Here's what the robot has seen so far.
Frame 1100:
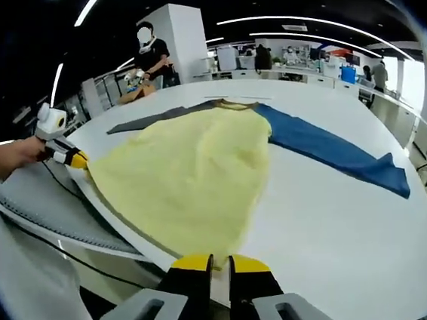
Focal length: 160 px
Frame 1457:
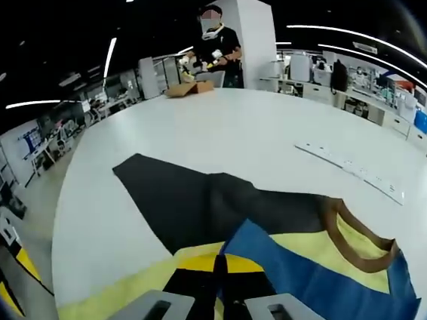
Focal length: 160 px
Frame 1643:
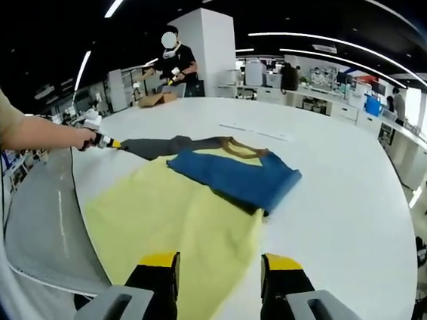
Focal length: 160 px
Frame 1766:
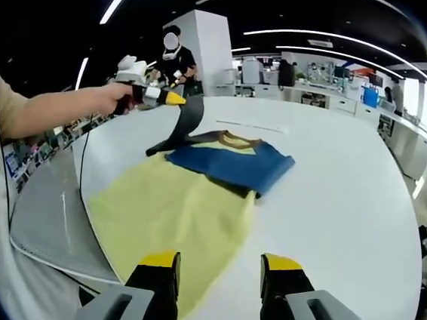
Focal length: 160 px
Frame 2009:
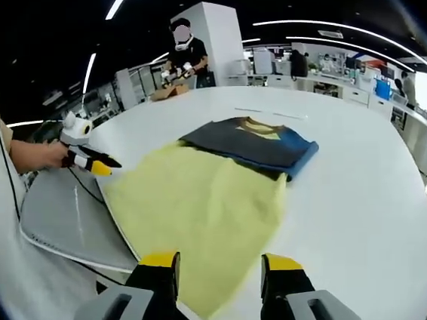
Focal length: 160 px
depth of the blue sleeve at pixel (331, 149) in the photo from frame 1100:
0.22 meters
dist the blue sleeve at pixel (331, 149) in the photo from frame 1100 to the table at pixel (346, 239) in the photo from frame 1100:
0.17 meters
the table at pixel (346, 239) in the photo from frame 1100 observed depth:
0.10 meters
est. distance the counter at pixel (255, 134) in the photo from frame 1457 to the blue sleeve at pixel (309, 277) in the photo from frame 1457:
0.34 meters
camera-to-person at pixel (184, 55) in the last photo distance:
1.47 meters
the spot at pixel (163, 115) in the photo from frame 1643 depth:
0.91 meters
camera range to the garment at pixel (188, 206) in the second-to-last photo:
0.25 meters
